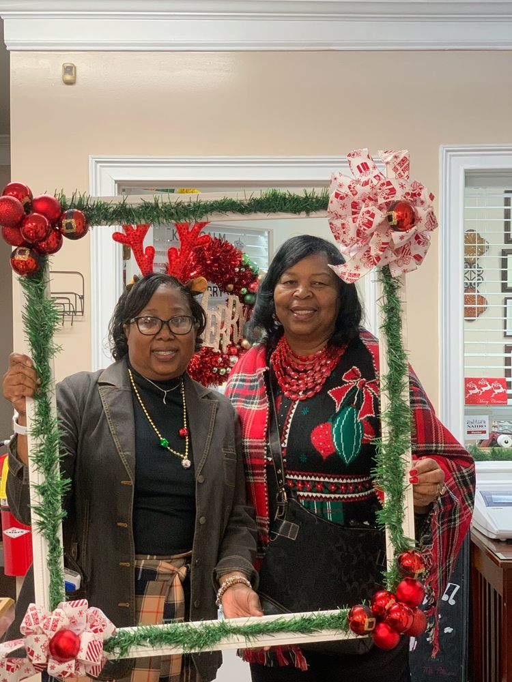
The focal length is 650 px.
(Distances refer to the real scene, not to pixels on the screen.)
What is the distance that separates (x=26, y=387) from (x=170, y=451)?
0.91 feet

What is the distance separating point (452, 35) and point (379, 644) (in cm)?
242

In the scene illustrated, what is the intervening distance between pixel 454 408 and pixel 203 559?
184 cm

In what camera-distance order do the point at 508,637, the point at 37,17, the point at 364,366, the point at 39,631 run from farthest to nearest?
the point at 37,17, the point at 508,637, the point at 364,366, the point at 39,631

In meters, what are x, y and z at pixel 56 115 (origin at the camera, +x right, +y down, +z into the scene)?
(-0.81, -0.92, 2.65)

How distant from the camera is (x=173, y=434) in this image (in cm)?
117

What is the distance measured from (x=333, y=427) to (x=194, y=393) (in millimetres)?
278

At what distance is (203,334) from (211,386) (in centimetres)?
14

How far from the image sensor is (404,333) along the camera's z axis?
4.08ft

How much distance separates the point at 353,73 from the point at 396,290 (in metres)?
1.78

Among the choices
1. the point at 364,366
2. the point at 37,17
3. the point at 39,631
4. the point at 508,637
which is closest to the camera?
the point at 39,631

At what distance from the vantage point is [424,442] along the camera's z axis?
1.38 meters

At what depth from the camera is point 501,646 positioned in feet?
7.07

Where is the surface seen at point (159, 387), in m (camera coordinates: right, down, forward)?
(-0.18, 0.08, 1.20)

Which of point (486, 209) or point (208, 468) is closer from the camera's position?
point (208, 468)

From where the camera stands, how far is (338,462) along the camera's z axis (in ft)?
4.15

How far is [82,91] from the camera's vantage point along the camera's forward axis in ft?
8.73

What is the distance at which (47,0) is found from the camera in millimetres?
2570

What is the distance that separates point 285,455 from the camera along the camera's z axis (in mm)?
1257

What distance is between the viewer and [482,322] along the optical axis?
110 inches

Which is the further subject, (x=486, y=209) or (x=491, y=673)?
(x=486, y=209)

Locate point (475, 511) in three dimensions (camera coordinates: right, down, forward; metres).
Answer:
(0.82, 0.64, 2.45)

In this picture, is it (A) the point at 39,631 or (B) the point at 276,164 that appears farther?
(B) the point at 276,164
